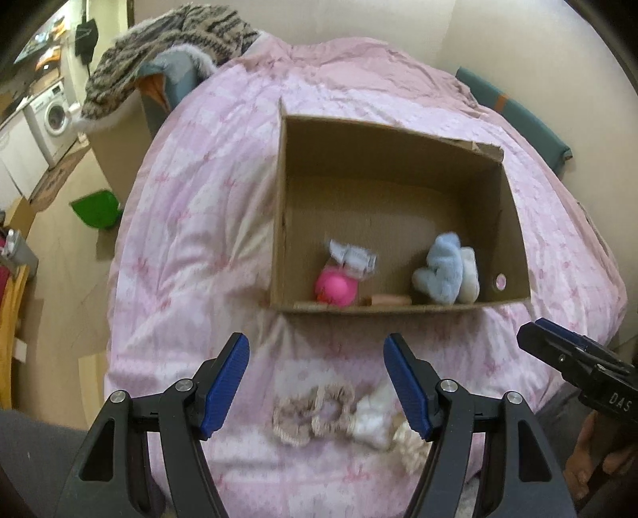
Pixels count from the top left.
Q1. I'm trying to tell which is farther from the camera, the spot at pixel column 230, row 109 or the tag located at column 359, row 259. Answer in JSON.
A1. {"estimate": "spot at pixel column 230, row 109"}

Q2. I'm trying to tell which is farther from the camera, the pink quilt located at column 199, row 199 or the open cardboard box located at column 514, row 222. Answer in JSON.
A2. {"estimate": "pink quilt"}

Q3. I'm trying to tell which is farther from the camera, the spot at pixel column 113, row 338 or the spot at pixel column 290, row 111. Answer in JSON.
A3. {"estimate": "spot at pixel column 290, row 111"}

